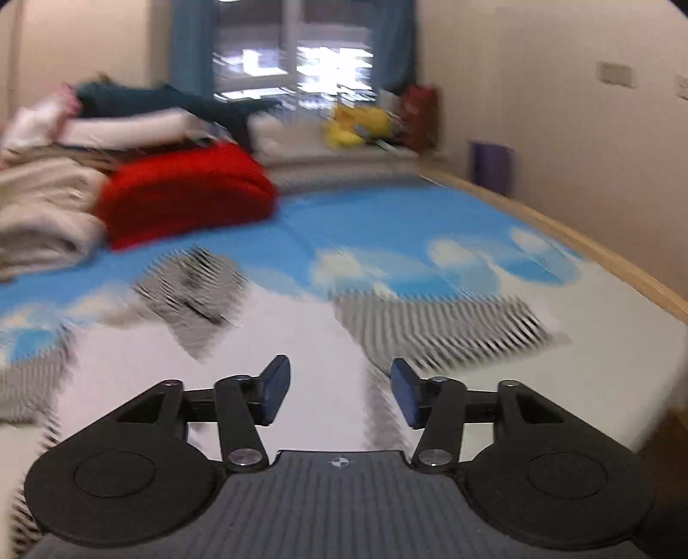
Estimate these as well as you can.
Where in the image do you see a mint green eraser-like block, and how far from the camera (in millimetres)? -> There isn't a mint green eraser-like block in this view.
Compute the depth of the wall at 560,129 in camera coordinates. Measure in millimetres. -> around 984 millimeters
